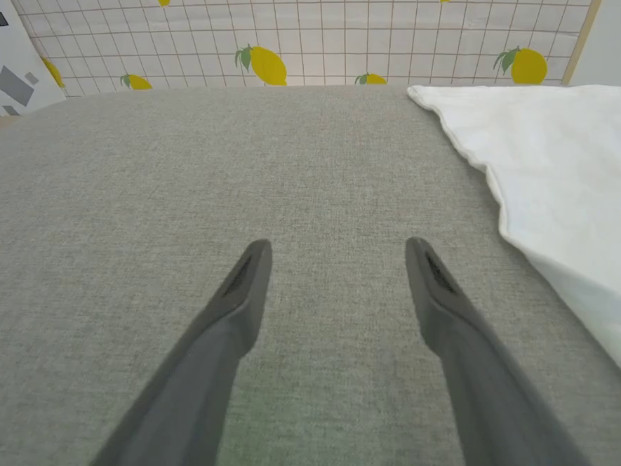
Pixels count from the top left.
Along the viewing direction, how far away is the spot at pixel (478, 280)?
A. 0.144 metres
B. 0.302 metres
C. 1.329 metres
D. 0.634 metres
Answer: A
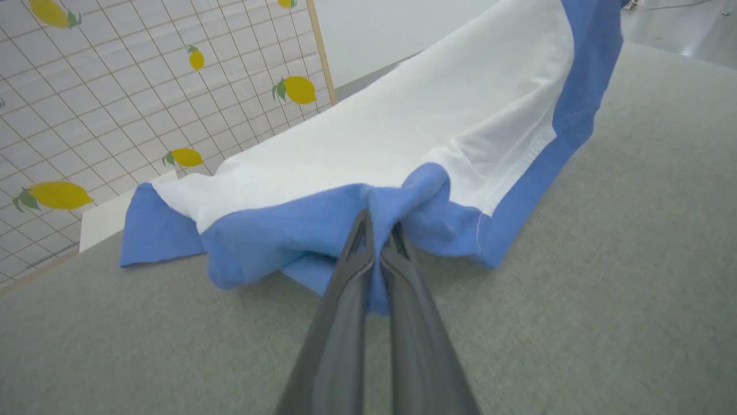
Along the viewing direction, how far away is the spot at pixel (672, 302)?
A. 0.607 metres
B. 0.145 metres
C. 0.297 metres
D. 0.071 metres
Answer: B
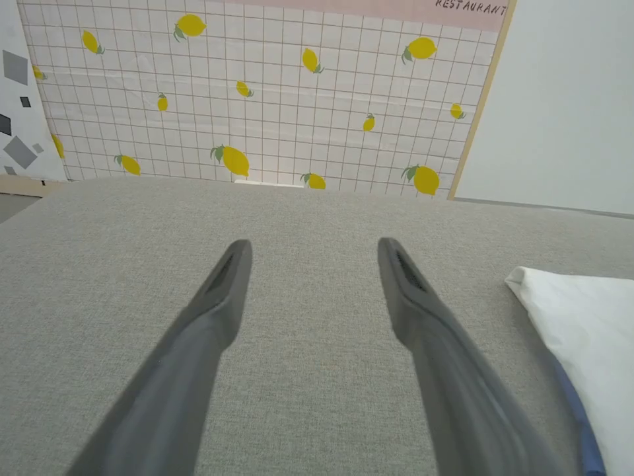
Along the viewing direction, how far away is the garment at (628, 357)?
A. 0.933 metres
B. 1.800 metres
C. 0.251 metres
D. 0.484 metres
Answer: C
